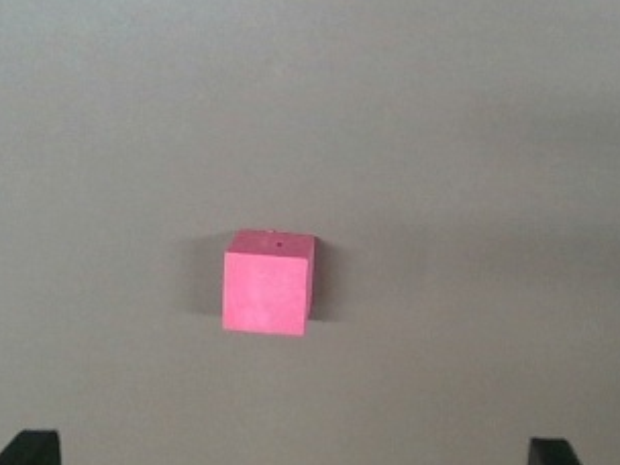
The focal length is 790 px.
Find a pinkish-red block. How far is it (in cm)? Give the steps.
Pixel: (268, 266)
Edge pixels: (263, 331), (272, 231)
Size in pixels = √((272 − 263)² + (331 − 231)²) = 100 px
Physical size ≈ 7.5 cm
Distance = focal length × physical size ÷ size in pixels = 790 × 7.5 ÷ 100 = 59.2 cm
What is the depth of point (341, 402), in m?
0.641
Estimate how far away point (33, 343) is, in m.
0.641
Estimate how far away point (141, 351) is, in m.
0.639
